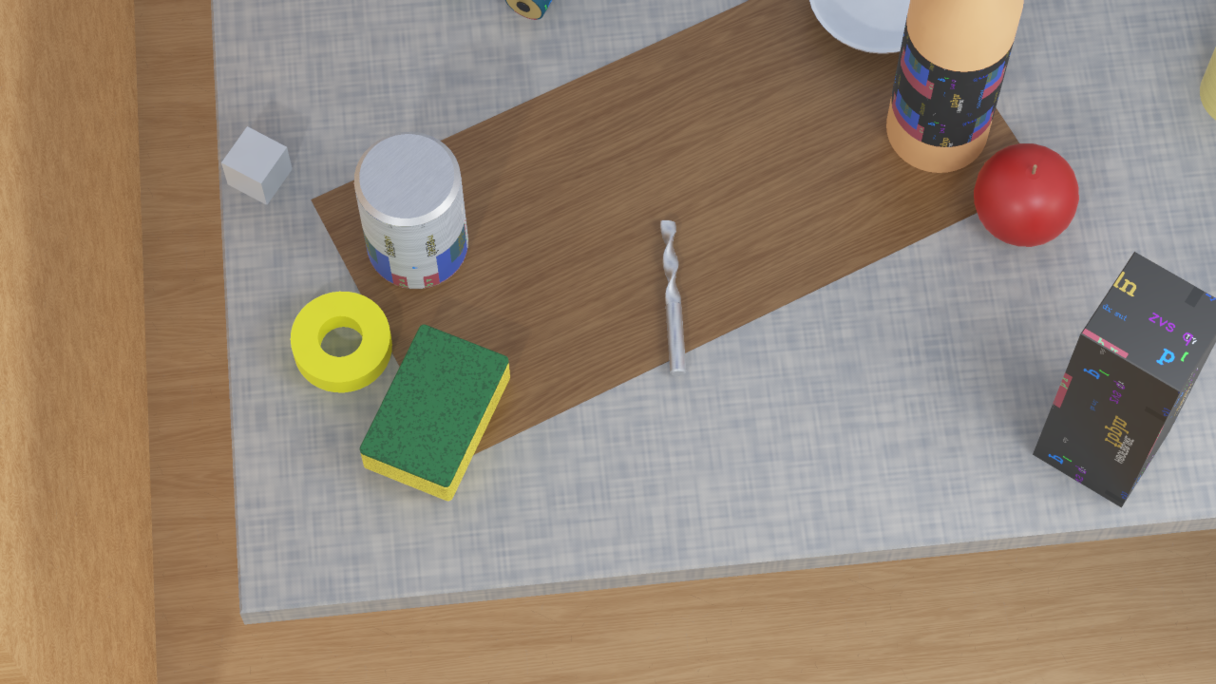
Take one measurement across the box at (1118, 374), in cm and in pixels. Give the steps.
True size ≈ 7.7 cm
Edges: (1075, 349), (1180, 409)
Size in the image = √((1180 − 1075)² + (409 − 349)²) = 121 px
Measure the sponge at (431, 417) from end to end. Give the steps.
True size ≈ 11.1 cm
Edges: (401, 482), (468, 341)
Size in the image = √((468 − 401)² + (482 − 341)²) = 156 px
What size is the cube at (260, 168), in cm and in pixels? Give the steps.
True size ≈ 4.4 cm
Edges: (231, 149), (282, 182)
Size in the image = √((282 − 231)² + (182 − 149)²) = 61 px
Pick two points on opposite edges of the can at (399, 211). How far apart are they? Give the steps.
True size ≈ 7.1 cm
Edges: (361, 218), (462, 201)
Size in the image = √((462 − 361)² + (218 − 201)²) = 102 px
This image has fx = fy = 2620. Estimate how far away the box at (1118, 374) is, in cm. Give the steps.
Distance from the camera = focal length × true size ÷ size in the image = 2620 × 7.7 ÷ 121 = 166.7 cm
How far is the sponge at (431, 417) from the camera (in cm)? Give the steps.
Distance from the camera = focal length × true size ÷ size in the image = 2620 × 11.1 ÷ 156 = 186.4 cm
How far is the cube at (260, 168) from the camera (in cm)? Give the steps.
Distance from the camera = focal length × true size ÷ size in the image = 2620 × 4.4 ÷ 61 = 189.0 cm
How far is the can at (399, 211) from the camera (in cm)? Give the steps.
Distance from the camera = focal length × true size ÷ size in the image = 2620 × 7.1 ÷ 102 = 182.4 cm
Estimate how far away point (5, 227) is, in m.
1.942
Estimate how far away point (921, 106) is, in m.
1.863
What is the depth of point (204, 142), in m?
2.729
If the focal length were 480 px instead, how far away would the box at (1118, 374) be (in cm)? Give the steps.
Distance from the camera = focal length × true size ÷ size in the image = 480 × 7.7 ÷ 121 = 30.5 cm
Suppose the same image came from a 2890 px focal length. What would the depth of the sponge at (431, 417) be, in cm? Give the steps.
Distance from the camera = focal length × true size ÷ size in the image = 2890 × 11.1 ÷ 156 = 205.6 cm
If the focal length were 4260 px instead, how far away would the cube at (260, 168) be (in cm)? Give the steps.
Distance from the camera = focal length × true size ÷ size in the image = 4260 × 4.4 ÷ 61 = 307.3 cm
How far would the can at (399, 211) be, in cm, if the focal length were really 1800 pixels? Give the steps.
Distance from the camera = focal length × true size ÷ size in the image = 1800 × 7.1 ÷ 102 = 125.3 cm
